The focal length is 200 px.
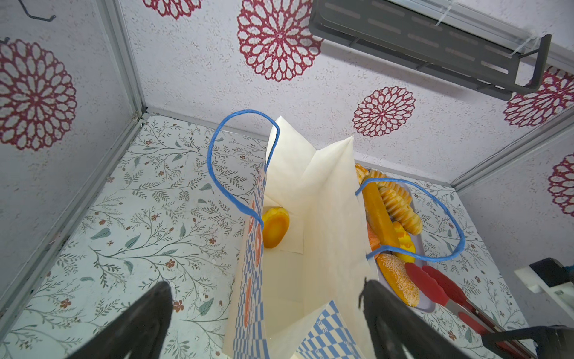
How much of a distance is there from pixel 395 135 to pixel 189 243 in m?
0.695

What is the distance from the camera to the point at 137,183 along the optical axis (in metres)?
0.481

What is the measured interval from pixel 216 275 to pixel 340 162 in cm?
32.2

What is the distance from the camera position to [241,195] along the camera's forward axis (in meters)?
0.531

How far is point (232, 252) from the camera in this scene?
0.445 m

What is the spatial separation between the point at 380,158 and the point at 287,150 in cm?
58.4

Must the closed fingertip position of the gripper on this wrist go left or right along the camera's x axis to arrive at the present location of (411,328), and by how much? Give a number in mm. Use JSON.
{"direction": "right", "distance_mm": 46}

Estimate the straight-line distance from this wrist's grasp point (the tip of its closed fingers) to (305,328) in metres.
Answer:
0.108

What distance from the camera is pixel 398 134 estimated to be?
26.25 inches

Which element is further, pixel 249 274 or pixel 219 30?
pixel 219 30

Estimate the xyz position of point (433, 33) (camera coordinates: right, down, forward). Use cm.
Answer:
(32.9, -27.1, 40.3)

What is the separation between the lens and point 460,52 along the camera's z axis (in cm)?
41.3

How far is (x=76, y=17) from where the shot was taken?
39.4cm

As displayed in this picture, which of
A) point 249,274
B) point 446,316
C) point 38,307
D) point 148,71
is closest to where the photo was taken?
point 249,274

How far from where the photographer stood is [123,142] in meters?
0.553

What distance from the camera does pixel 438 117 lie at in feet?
1.993

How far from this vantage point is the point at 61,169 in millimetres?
429

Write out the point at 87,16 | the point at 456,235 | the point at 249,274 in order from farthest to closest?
the point at 456,235 > the point at 87,16 > the point at 249,274

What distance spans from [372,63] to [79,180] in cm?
77.1

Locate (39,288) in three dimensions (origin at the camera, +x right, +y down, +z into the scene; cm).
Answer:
(-39.1, 17.6, 33.8)

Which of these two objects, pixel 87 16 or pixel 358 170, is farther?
pixel 358 170

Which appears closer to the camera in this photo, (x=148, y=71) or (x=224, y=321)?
(x=224, y=321)

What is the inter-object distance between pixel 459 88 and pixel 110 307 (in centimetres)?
91.3

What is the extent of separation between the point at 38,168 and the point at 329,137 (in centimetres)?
73.0

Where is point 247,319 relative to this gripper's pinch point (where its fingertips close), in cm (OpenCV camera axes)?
(-2.4, 9.5, 12.7)

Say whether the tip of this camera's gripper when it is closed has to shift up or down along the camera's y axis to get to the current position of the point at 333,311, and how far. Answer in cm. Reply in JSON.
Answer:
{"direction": "down", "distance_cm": 5.6}

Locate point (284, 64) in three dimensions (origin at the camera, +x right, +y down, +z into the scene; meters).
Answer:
(0.038, -0.279, 0.530)
